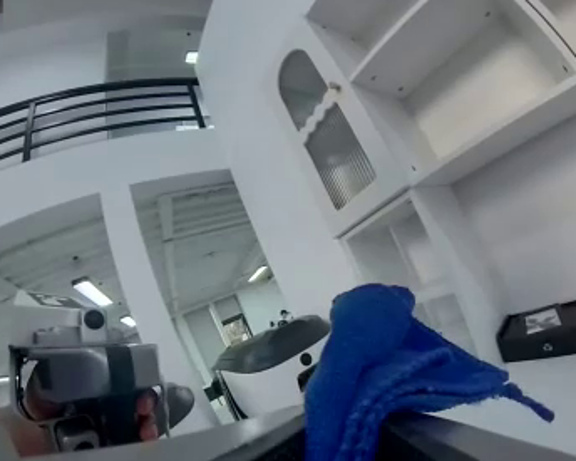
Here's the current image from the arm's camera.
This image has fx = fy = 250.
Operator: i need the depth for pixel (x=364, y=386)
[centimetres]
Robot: Close to 7.3 cm.
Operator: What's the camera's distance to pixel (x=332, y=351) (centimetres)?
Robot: Roughly 8.6 cm from the viewpoint.
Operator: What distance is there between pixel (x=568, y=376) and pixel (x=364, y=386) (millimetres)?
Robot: roughly 593 mm
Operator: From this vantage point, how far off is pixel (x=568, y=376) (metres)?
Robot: 0.252 m, roughly.
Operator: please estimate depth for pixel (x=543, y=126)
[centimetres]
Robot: That's 39.0 cm.
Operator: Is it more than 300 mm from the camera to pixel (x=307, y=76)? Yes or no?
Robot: Yes
